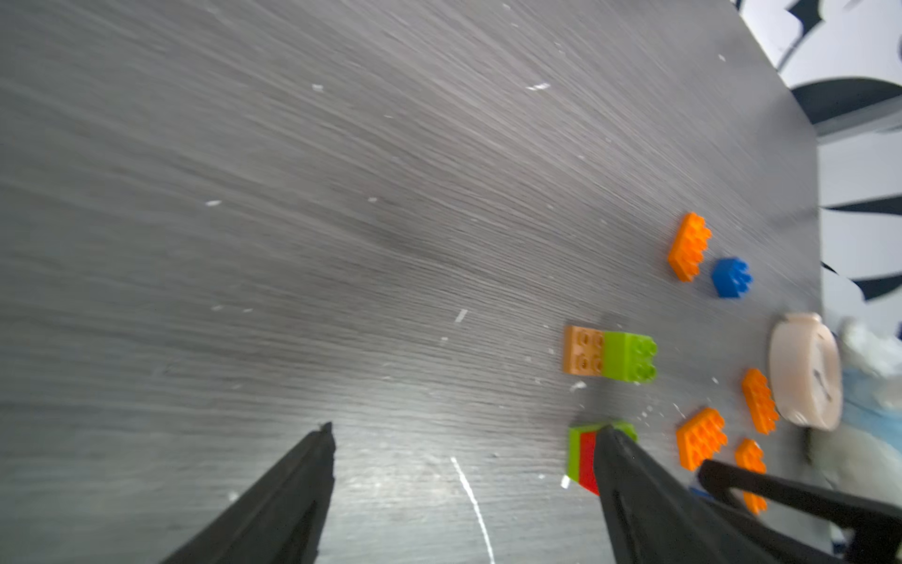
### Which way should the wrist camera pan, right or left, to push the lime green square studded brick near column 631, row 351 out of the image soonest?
Left.

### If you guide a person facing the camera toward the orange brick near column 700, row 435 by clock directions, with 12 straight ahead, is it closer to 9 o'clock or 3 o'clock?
9 o'clock.

